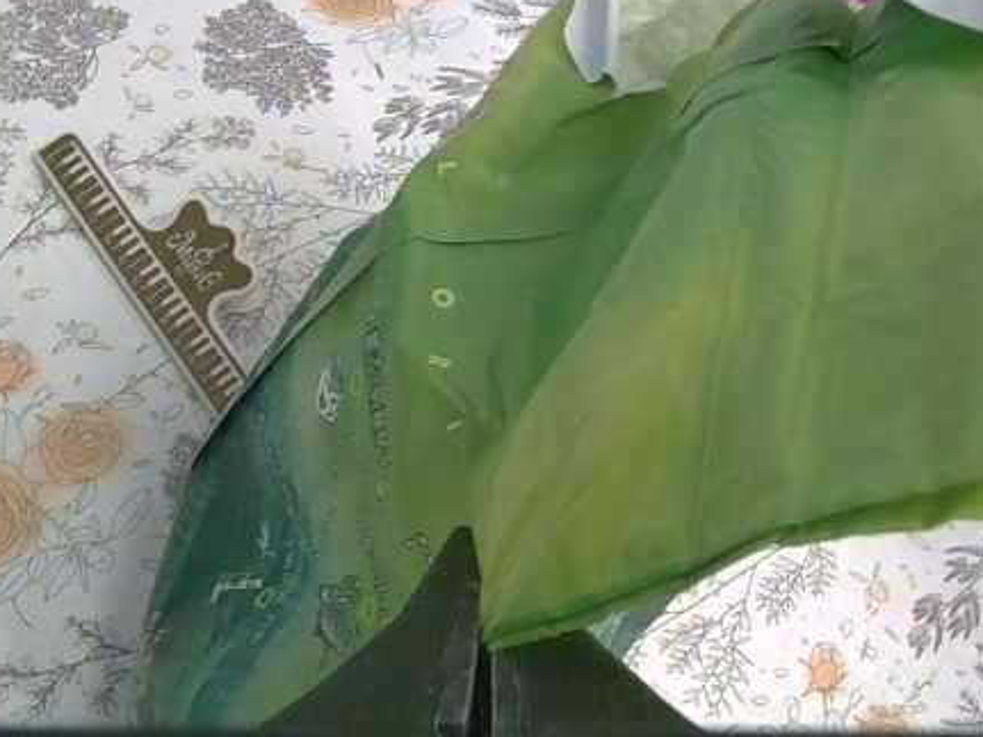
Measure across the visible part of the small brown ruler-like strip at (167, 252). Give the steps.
Actual size ~ 4.1 cm
Opposite edges: (124, 285), (208, 223)
Apparent size = sqrt((208 - 124)**2 + (285 - 223)**2) = 104 px
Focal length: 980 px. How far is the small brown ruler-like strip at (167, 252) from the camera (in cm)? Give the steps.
Depth = focal length * actual size / apparent size = 980 * 4.1 / 104 = 38.6 cm
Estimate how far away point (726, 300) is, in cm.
10.9
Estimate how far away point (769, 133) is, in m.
0.124
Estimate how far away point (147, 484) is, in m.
0.345
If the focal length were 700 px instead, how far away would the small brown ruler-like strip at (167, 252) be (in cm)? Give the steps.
Depth = focal length * actual size / apparent size = 700 * 4.1 / 104 = 27.6 cm
